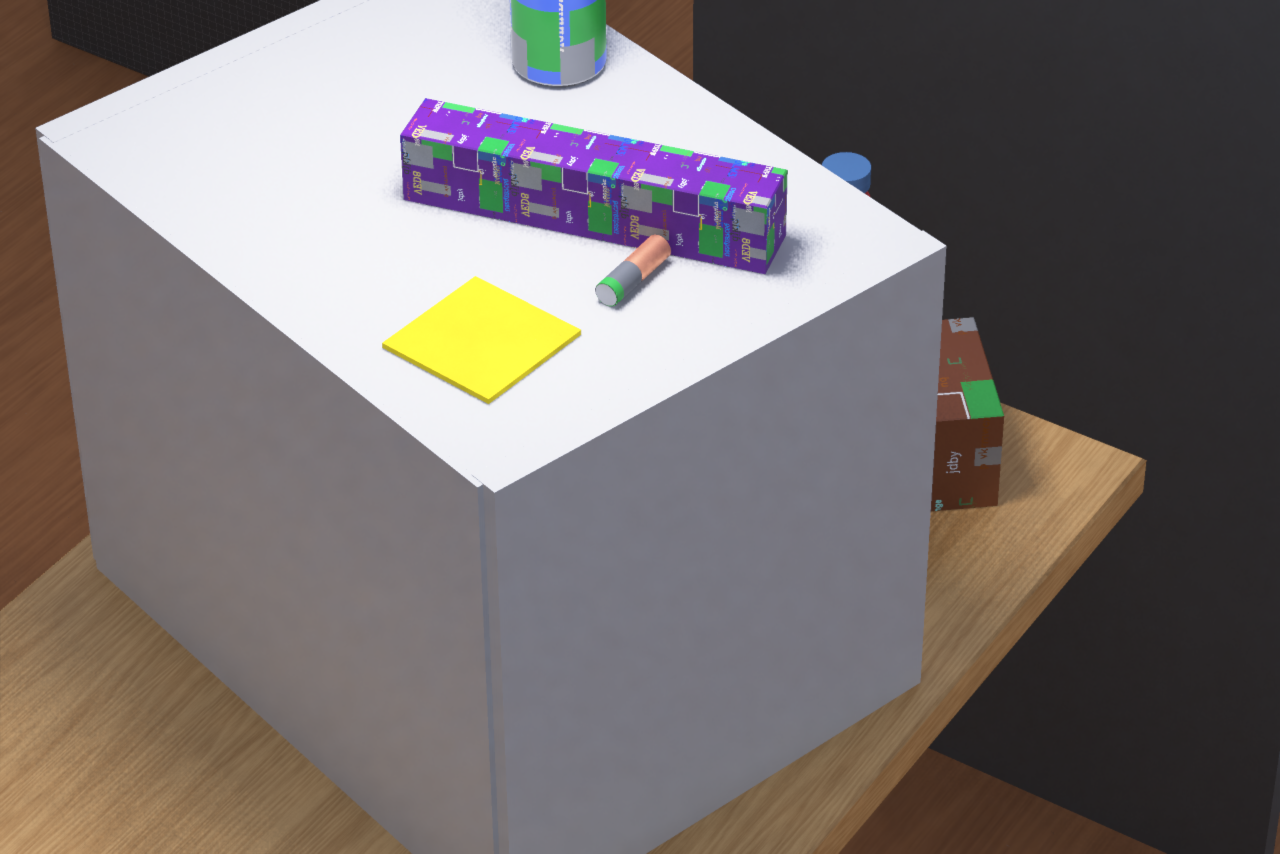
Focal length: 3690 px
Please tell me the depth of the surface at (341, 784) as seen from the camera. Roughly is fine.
About 2.1 m.
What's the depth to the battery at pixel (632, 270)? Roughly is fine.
About 1.9 m.
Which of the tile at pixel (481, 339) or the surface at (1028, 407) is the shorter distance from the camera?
The tile at pixel (481, 339).
